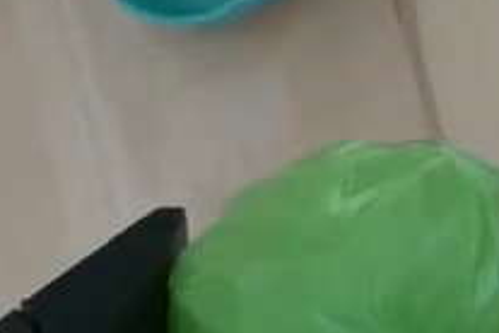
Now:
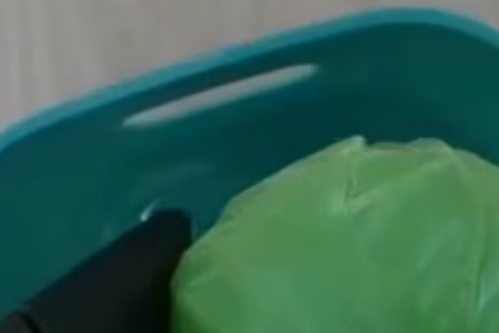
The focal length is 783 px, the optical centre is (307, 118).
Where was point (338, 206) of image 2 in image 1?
moved
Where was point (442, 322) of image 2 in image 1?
moved
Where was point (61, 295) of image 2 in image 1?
on the gripper
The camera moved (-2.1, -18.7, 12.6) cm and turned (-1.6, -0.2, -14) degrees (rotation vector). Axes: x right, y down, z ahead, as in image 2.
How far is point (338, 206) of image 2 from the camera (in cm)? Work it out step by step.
In image 1: it moved, so can't triangulate
Depth ~ 7.9 cm
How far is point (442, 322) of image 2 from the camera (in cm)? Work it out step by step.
In image 1: it moved, so can't triangulate
Depth ~ 7.2 cm
